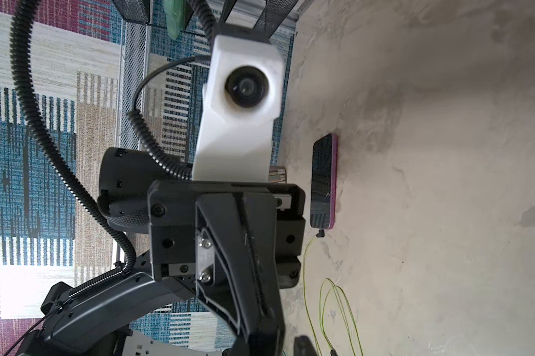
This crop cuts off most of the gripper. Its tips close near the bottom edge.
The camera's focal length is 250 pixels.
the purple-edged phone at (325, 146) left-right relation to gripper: Right.
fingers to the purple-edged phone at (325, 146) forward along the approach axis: 37.4cm.
